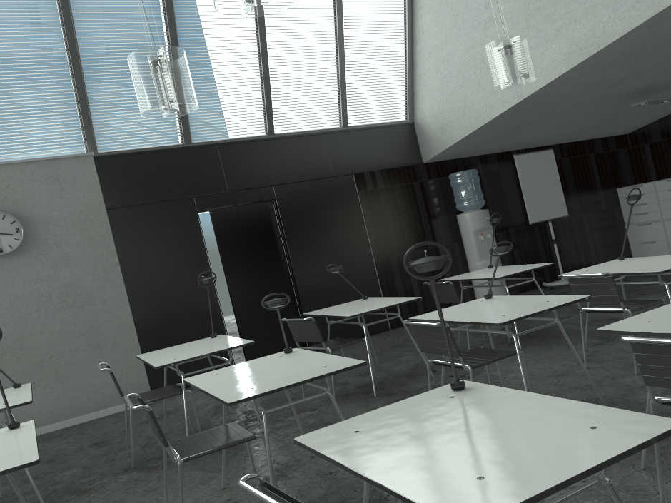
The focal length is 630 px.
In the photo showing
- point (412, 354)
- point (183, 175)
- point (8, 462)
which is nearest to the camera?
point (8, 462)

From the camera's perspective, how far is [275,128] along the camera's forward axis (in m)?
7.37

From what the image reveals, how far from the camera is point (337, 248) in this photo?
7594mm

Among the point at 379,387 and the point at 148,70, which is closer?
the point at 148,70

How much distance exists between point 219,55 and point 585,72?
3800 millimetres

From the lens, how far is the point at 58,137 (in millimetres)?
6251

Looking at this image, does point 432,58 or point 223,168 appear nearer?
point 223,168

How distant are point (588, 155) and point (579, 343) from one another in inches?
205

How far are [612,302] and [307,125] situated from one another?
13.9 feet

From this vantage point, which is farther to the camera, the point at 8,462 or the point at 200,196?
the point at 200,196

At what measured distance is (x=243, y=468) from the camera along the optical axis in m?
3.88

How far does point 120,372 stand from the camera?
6213 millimetres

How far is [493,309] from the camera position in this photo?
383 centimetres

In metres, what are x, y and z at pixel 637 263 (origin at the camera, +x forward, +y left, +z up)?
(4.61, -2.20, -0.09)

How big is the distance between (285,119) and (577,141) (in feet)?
15.7

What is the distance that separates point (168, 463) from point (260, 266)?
10.1ft

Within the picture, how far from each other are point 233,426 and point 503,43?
3784 millimetres

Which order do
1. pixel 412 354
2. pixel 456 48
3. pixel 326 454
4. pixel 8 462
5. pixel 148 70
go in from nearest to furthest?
pixel 326 454, pixel 8 462, pixel 148 70, pixel 412 354, pixel 456 48

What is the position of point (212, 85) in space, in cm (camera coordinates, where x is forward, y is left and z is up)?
(691, 135, 181)

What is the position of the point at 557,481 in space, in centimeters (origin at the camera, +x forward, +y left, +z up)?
(139, -49, -50)

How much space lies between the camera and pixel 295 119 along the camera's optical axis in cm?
749

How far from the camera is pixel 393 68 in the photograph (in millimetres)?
7968

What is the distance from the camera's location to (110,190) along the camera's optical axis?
21.3 feet
